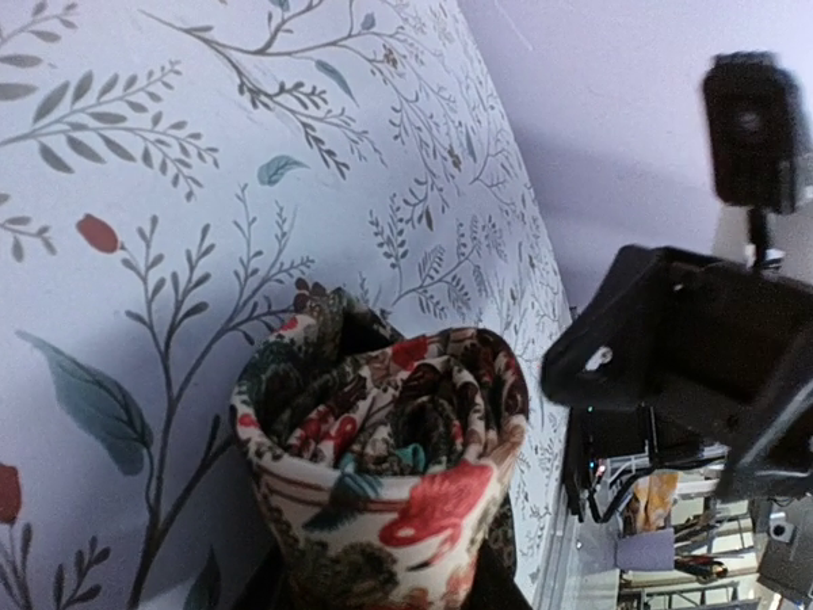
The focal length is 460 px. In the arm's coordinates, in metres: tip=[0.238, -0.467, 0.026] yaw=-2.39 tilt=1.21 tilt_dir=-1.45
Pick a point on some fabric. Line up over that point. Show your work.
Fabric: pixel (382, 437)
Going straight down, the gripper lands at: (307, 546)
Gap right in the image ≈ -0.007 m (measured parallel to the ground, though from here the point appears right of the landing spot)
Gap up in the image ≈ 0.026 m
Image right, in the arm's axes = (cos(yaw), sin(yaw)) = (cos(-2.39), sin(-2.39)) = (-0.731, -0.683)
Image up, in the arm's axes = (-sin(yaw), cos(yaw)) = (0.683, -0.731)
Move = gap right × image right + gap up × image up = -0.007 × (-0.731, -0.683) + 0.026 × (0.683, -0.731) = (0.023, -0.014) m
New position = tip + move = (0.238, -0.467) + (0.023, -0.014) = (0.261, -0.481) m
Distance to move = √(0.023² + (-0.014)²) = 0.027 m
Lined up already (within 0.02 m)? 0.027 ≥ 0.02, so no
